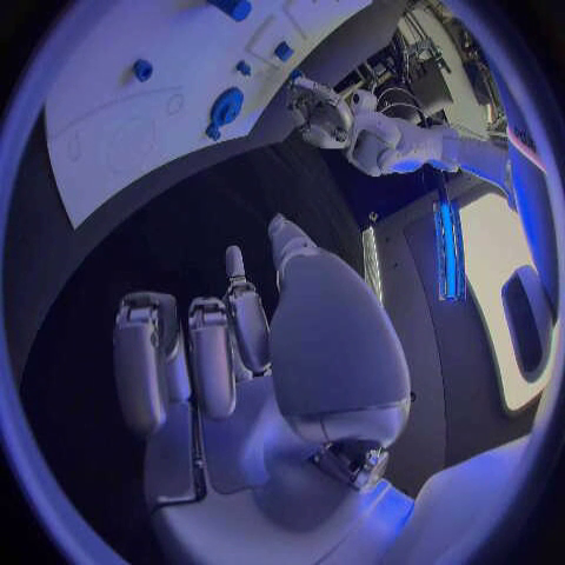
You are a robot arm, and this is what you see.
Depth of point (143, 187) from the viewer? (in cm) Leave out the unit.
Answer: 18.8
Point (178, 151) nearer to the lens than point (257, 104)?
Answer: yes
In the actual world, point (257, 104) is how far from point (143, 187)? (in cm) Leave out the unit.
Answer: 25.2
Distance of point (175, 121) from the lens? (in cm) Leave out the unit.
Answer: 13.8
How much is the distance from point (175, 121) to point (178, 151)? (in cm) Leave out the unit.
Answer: 5.6
